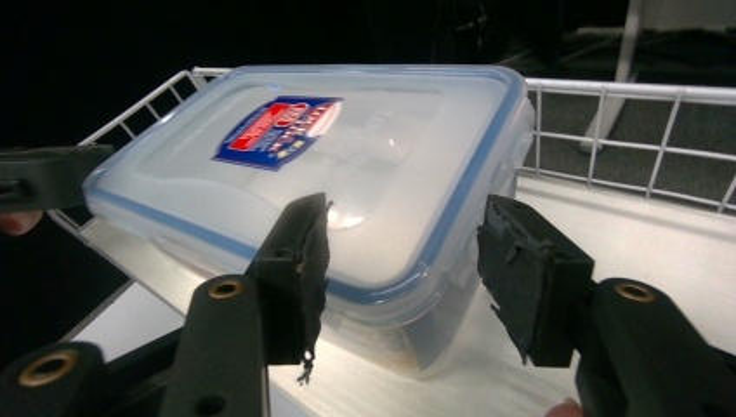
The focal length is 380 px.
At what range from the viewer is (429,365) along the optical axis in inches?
5.52

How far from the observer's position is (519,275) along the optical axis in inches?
3.08

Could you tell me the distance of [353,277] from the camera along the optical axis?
0.09 metres

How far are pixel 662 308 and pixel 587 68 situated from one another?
1799 millimetres

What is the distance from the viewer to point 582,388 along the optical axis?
0.07m

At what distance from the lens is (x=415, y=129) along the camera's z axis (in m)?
0.13

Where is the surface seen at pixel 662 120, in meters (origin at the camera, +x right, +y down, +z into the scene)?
(1.044, -0.309, 1.325)

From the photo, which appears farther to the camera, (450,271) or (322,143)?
(322,143)

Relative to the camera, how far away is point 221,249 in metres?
0.12

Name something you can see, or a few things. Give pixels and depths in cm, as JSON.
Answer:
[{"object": "container", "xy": [330, 164], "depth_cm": 13.6}]

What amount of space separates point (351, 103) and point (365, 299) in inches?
4.25

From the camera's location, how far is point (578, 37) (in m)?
1.70

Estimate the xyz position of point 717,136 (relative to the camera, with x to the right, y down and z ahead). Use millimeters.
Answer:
(1145, -234, 1225)

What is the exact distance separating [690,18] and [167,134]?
1.67m

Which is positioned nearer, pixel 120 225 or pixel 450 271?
pixel 450 271

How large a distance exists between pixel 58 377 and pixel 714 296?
0.19 m

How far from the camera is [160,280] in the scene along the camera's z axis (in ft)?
0.74

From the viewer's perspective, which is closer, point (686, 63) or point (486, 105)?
point (486, 105)
